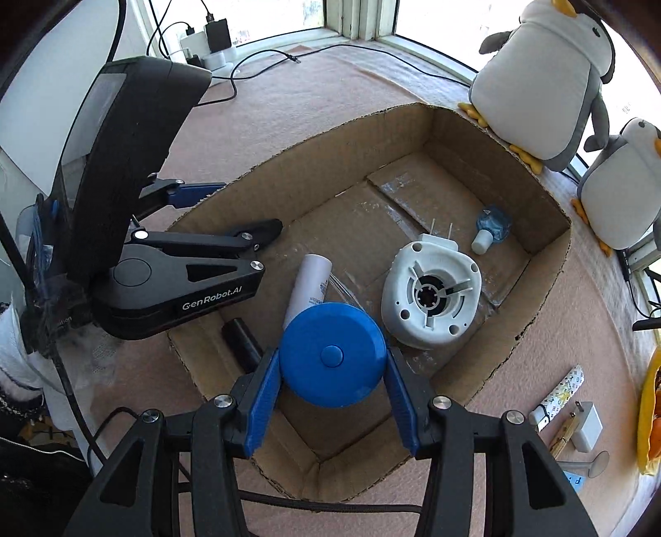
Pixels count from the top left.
Input: So which is further, the spot at x=416, y=340 or the spot at x=261, y=106?
Output: I'd go with the spot at x=261, y=106.
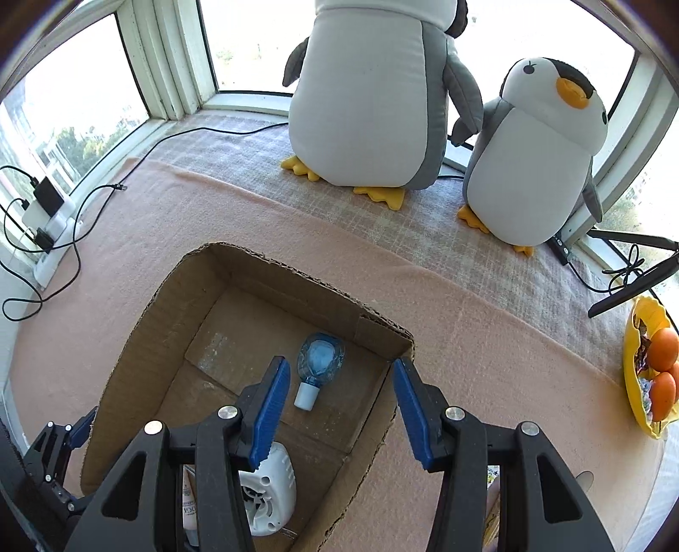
Input: So which is further, the spot at x=164, y=297 or the spot at x=303, y=162?
Output: I'd go with the spot at x=303, y=162.
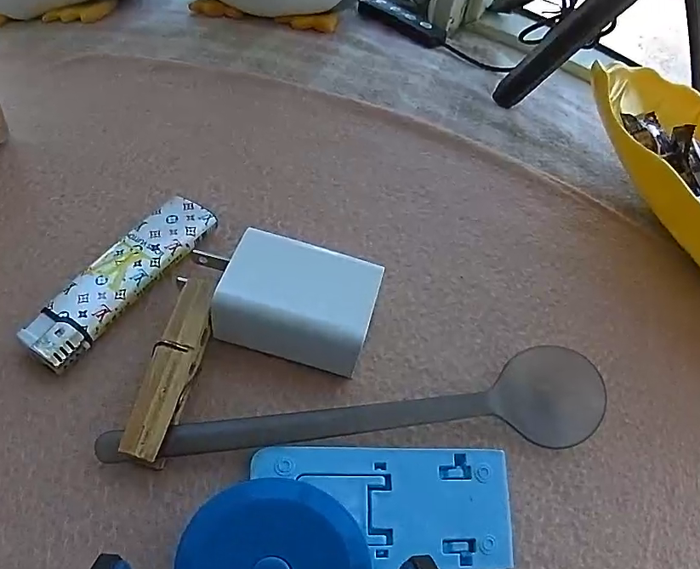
Input: So which is further, the spot at x=680, y=492 or the spot at x=29, y=507?
Output: I'd go with the spot at x=680, y=492.
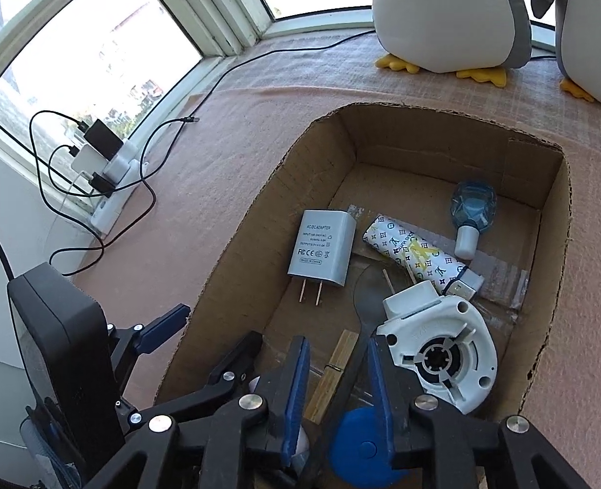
Input: So which is further, the spot at x=201, y=392 or the spot at x=271, y=63?
Output: I'd go with the spot at x=271, y=63.
